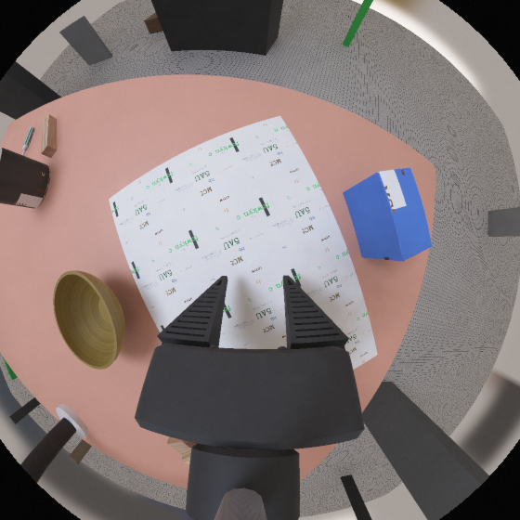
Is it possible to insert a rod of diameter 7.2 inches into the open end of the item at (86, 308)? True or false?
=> false
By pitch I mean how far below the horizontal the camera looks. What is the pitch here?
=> 86°
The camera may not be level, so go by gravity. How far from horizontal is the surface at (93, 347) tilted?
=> 62°
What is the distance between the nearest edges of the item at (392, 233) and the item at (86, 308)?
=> 9.1 inches
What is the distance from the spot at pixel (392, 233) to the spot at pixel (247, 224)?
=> 4.8 inches
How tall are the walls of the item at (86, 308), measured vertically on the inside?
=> 1.9 inches
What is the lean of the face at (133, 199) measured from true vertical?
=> 90°
